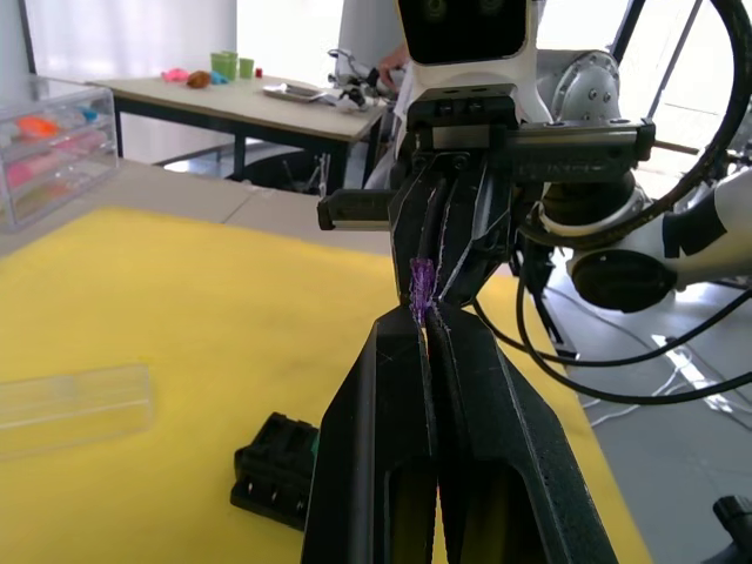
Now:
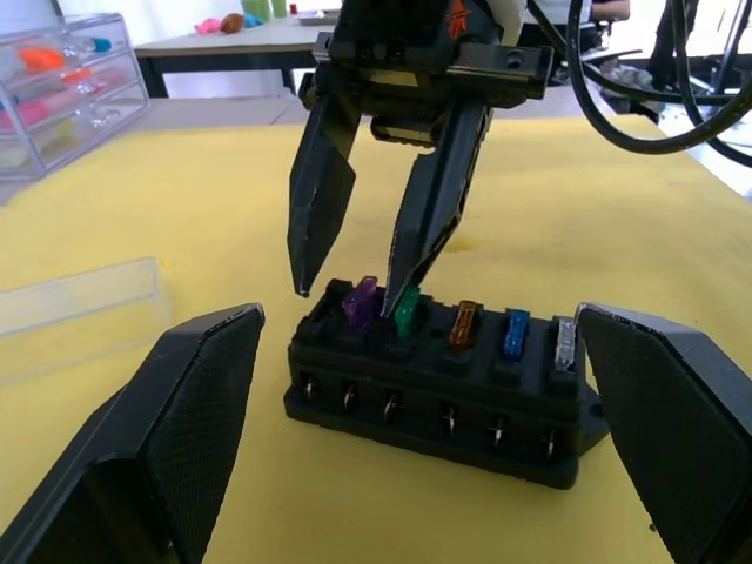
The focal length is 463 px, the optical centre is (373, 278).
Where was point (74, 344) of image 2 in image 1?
[72, 428]
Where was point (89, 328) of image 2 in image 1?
[84, 414]
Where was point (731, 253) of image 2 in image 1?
hidden
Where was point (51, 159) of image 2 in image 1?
[24, 217]
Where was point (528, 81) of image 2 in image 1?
moved
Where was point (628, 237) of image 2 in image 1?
hidden
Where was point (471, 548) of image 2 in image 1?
out of view
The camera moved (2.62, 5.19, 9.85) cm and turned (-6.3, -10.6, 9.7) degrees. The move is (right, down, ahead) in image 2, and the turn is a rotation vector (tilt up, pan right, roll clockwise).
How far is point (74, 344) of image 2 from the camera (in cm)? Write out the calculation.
Match in image 1: (72, 428)
Lens distortion: small
With the camera's turn undone = (72, 428) rotated by (6.3, 10.6, -9.7) degrees = (210, 399)
Parallax in x = 210 − 74 = 136 px
Pixels from centre = 210 − 373 = -163 px
Depth = (focal length × move right − pixels from centre × move ahead) ÷ parallax = (463 × 2.62 − (-163) × 9.85) ÷ 136 = (1213.06 − (-1605.55)) ÷ 136 = 2818.61 ÷ 136 = 20.7 cm
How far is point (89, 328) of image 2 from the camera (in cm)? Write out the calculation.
Match in image 1: (84, 414)
Lens distortion: small
With the camera's turn undone = (84, 414) rotated by (6.3, 10.6, -9.7) degrees = (217, 386)
Parallax in x = 217 − 89 = 128 px
Pixels from centre = 217 − 373 = -156 px
Depth = (focal length × move right − pixels from centre × move ahead) ÷ parallax = (463 × 2.62 − (-156) × 9.85) ÷ 128 = (1213.06 − (-1536.6)) ÷ 128 = 2749.66 ÷ 128 = 21.5 cm
